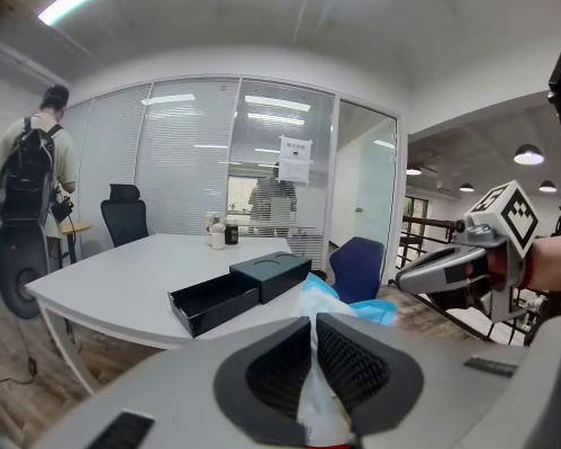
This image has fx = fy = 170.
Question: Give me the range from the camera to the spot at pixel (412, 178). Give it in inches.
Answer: 141.3

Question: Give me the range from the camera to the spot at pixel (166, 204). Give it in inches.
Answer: 66.1

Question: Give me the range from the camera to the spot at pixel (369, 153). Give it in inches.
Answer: 73.9

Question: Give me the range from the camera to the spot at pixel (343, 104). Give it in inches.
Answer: 68.1

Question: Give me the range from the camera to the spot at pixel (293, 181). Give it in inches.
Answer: 69.6

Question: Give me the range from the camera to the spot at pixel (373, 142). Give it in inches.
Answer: 73.1

